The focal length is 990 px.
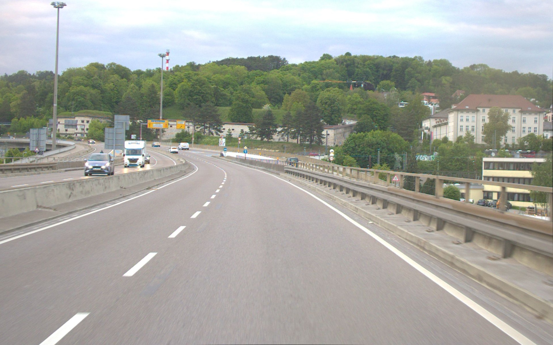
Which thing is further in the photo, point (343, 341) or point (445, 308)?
point (445, 308)

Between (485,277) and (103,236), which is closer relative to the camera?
(485,277)

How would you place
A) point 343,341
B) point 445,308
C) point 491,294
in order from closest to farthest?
point 343,341 → point 445,308 → point 491,294

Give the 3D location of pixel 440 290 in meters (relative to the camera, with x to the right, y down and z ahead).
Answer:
(1.89, 1.37, 11.20)

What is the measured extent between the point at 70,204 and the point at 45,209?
266 cm

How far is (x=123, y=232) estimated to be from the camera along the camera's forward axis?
1954 centimetres

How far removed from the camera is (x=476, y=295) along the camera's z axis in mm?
10846

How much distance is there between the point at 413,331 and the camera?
863cm

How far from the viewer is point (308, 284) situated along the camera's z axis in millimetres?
11648

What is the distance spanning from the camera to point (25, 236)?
60.6ft

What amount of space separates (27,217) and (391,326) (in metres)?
14.6

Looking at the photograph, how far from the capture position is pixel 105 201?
31.0 m

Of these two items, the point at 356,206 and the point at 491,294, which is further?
the point at 356,206

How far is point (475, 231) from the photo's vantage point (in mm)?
15160

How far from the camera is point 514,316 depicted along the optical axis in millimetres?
9360

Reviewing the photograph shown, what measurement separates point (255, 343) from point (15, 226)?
12.9m

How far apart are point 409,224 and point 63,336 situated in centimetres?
1198

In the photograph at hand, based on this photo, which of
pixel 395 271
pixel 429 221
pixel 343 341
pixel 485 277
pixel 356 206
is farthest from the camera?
pixel 356 206

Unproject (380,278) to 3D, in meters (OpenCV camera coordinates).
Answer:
(1.33, 1.36, 12.36)

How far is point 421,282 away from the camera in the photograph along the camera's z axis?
1195cm

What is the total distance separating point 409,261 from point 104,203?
17030mm

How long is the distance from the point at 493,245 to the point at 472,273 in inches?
74.3

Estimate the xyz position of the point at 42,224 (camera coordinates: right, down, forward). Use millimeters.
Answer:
(-5074, 1196, 21547)
